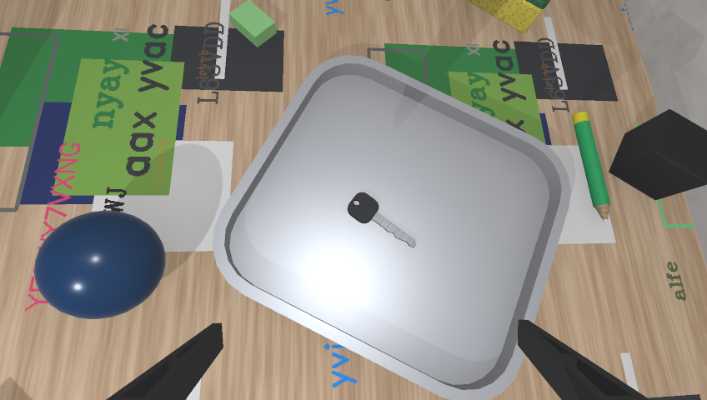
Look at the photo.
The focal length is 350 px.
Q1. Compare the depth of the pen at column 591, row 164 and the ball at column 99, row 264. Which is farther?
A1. the pen

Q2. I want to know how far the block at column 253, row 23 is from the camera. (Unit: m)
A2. about 0.262 m

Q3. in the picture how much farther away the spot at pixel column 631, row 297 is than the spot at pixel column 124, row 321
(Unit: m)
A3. about 0.036 m

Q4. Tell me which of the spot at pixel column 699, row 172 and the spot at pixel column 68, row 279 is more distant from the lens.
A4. the spot at pixel column 699, row 172

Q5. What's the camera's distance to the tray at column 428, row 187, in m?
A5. about 0.248 m

